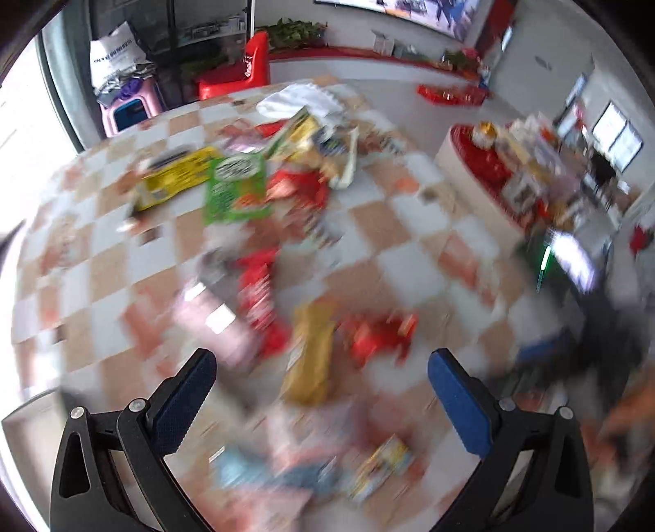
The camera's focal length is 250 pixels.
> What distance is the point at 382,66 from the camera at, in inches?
The point at 382,66 sits about 59.3 in away.
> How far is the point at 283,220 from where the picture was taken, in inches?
Around 10.2 in.
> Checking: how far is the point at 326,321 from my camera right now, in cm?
It's 21.2 cm away.
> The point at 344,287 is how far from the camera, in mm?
235 mm.
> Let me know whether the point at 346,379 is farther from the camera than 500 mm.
No.
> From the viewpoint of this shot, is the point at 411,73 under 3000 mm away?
Yes.
